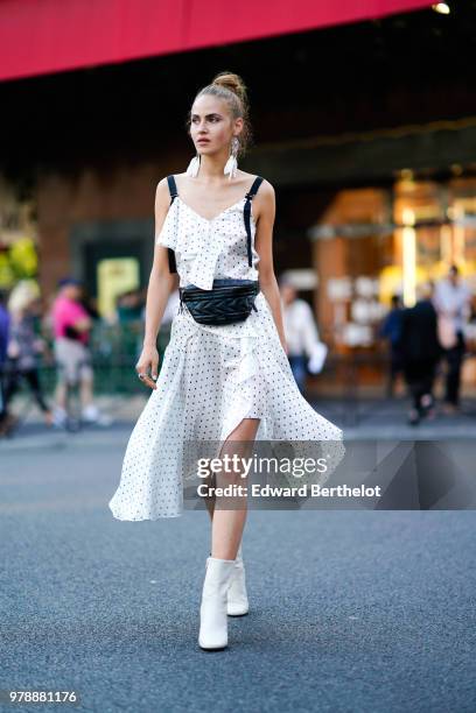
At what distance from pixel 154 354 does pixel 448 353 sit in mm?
10136

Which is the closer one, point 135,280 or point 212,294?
point 212,294

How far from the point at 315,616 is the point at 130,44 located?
35.6ft

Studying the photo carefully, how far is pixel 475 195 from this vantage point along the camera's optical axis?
17219 millimetres

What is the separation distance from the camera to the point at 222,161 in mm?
4113

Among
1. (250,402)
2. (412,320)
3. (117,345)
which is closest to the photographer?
(250,402)

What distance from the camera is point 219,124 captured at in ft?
13.3

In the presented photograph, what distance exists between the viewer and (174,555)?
5.82 m

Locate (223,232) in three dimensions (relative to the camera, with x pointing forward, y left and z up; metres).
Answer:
(4.04, 0.05, 0.46)

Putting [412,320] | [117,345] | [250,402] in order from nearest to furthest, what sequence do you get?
[250,402] → [412,320] → [117,345]

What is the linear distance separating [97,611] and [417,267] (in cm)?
1367

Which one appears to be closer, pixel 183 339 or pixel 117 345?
pixel 183 339

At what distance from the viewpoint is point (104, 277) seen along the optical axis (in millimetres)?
18828

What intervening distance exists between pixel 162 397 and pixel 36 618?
3.67 feet

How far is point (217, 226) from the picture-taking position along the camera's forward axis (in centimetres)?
405

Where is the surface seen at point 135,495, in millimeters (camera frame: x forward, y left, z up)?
(4031, 378, -516)

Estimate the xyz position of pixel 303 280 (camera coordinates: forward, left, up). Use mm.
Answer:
(18281, -1107, 1284)

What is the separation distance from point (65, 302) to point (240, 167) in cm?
456

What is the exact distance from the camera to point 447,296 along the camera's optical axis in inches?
567

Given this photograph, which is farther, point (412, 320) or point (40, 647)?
point (412, 320)

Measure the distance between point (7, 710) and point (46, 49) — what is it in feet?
41.1

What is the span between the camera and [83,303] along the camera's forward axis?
17531 millimetres

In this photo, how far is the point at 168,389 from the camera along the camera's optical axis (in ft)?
13.6
